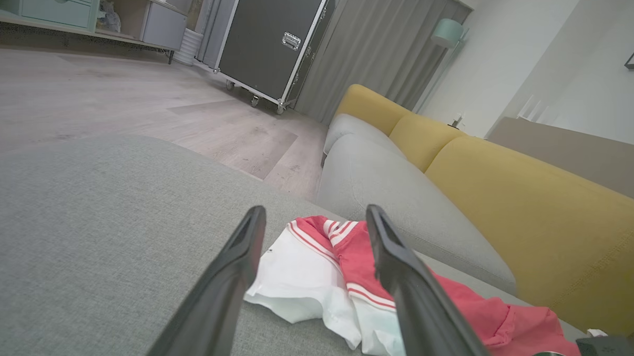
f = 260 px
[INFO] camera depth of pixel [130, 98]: 139.2 centimeters.
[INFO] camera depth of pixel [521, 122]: 153.2 centimeters.
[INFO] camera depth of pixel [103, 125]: 103.6 centimeters.
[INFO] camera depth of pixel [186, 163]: 37.2 centimeters.
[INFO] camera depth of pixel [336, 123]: 223.8 centimeters.
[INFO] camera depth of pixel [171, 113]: 148.7 centimeters.
